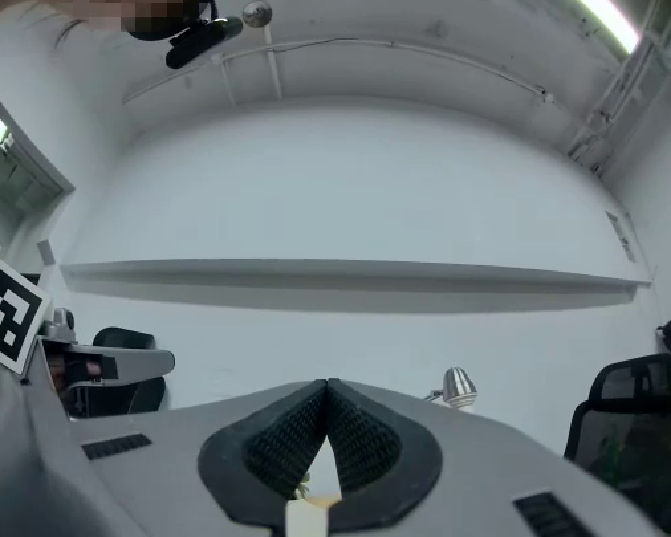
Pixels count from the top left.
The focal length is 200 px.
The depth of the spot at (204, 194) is ninety-two centimetres.
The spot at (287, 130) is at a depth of one hundred eighteen centimetres.
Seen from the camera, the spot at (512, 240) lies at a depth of eighty centimetres.
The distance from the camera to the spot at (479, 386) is sixty-six centimetres.
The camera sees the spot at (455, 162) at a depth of one hundred five centimetres.
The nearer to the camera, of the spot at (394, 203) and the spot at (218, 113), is the spot at (394, 203).
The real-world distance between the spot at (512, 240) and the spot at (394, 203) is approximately sixty-two centimetres.
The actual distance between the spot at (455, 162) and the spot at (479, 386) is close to one hundred twenty centimetres.
